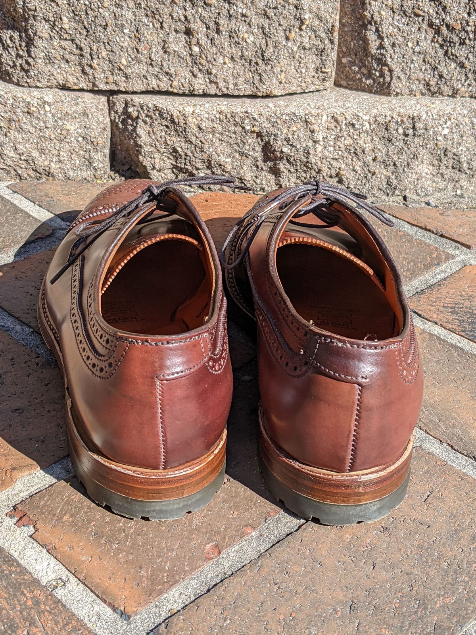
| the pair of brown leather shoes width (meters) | 0.223 |
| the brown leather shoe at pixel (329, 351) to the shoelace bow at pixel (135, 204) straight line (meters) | 0.178 |
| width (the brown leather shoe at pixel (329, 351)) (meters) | 0.089 |
